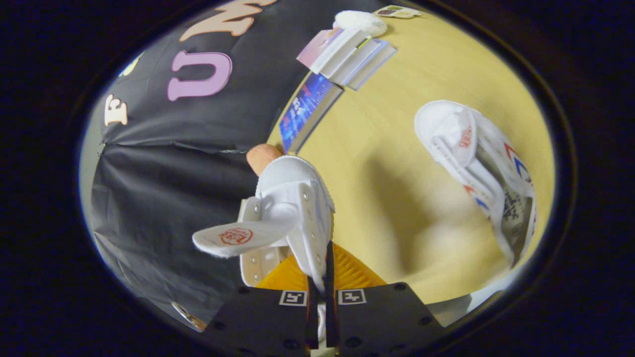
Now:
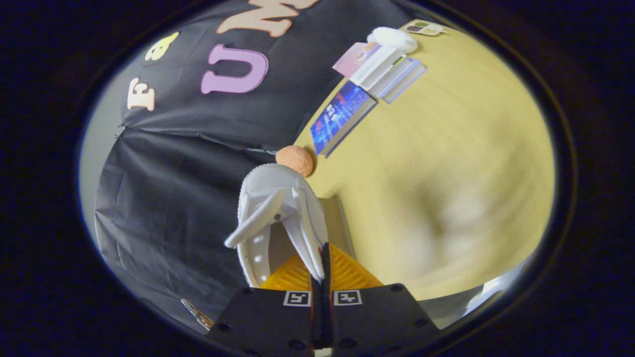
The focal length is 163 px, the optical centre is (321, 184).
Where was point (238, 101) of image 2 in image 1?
[206, 104]
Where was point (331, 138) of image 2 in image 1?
[297, 134]
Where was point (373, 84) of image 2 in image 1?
[335, 70]
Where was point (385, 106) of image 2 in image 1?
[352, 94]
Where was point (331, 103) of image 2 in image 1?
[297, 96]
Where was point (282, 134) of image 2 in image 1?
[254, 132]
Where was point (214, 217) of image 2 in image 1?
[197, 225]
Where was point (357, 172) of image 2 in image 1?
[326, 168]
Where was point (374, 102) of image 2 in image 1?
[340, 90]
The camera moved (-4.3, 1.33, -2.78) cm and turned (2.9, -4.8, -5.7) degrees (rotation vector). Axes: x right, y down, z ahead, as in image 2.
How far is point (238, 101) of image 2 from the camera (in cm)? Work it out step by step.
Same point in image 1: (206, 104)
Lens distortion: too large to triangulate
Depth ≈ 60.8 cm
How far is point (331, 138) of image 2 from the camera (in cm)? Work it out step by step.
Same point in image 1: (297, 134)
Lens distortion: too large to triangulate
Depth ≈ 45.8 cm
